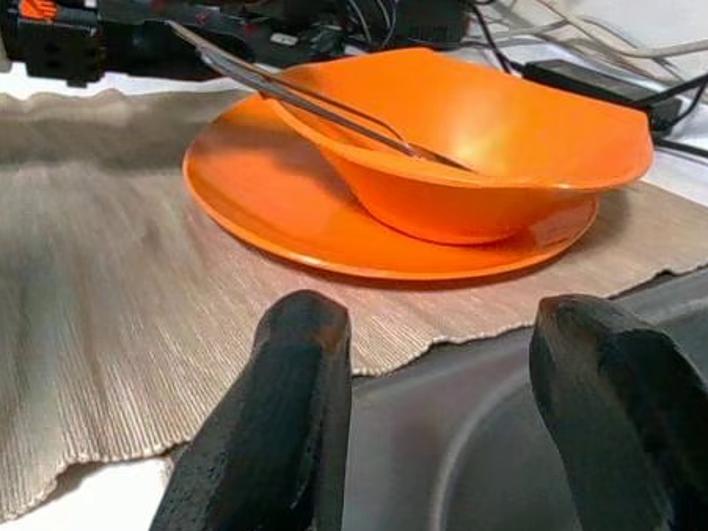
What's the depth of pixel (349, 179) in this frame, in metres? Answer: 0.302 metres
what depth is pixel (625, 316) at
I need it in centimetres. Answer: 8.6 centimetres
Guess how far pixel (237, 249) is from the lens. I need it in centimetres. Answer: 29.3 centimetres
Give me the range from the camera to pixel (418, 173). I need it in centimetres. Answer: 24.2 centimetres
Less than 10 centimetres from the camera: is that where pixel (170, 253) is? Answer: no
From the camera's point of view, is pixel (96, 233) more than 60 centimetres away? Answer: no
